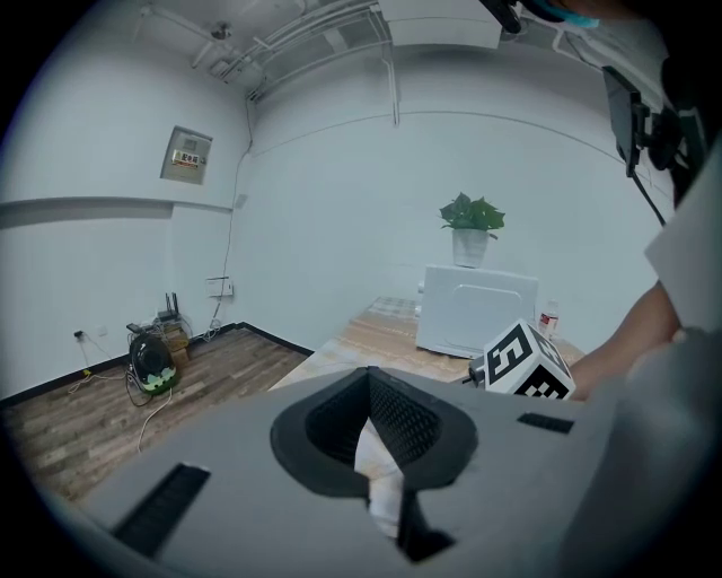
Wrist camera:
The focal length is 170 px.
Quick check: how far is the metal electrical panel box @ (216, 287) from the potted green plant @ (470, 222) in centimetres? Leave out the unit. 226.7
